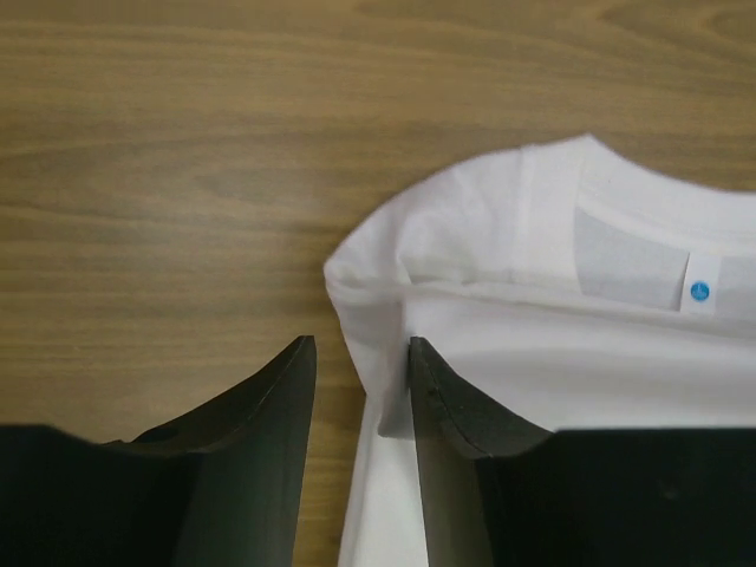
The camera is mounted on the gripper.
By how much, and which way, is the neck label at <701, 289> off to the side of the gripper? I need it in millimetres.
right 152 mm
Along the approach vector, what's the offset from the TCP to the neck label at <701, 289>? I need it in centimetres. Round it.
roughly 5 cm
